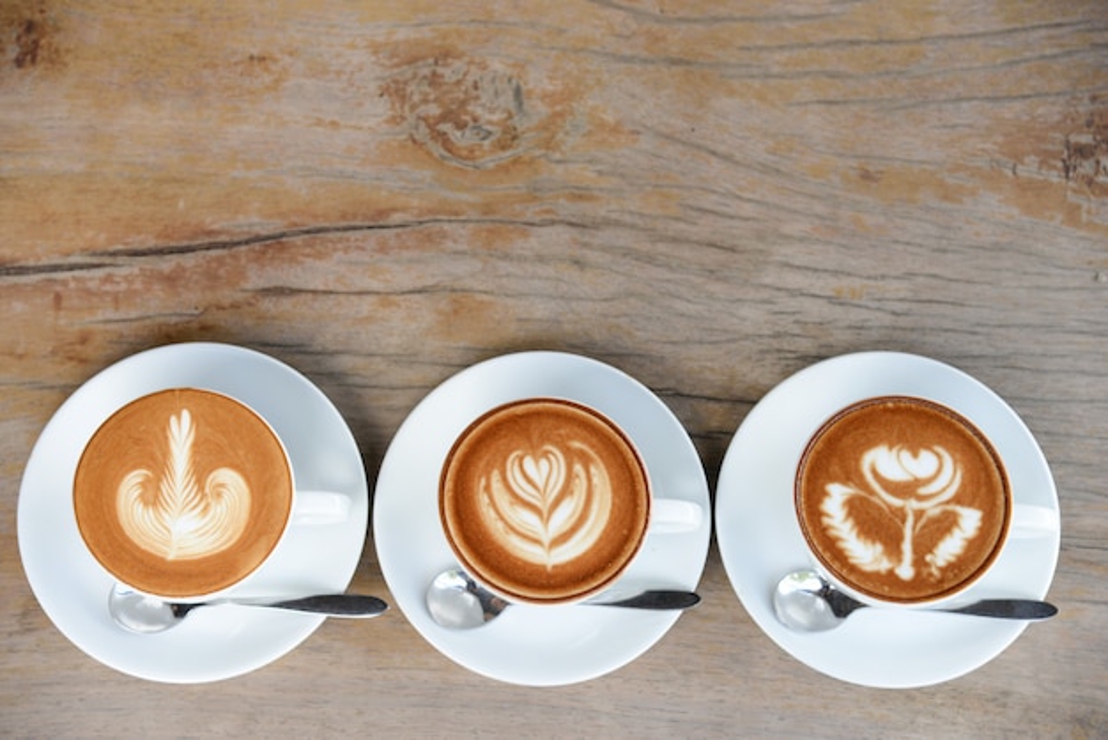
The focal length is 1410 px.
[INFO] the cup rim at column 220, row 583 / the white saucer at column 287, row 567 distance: 1.5 inches.
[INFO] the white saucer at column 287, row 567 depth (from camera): 24.1 inches.
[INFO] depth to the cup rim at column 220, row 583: 22.8 inches.
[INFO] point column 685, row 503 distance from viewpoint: 23.8 inches.
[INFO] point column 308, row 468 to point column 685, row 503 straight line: 6.5 inches.
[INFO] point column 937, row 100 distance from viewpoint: 25.6 inches.
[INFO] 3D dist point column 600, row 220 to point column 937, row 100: 6.5 inches.
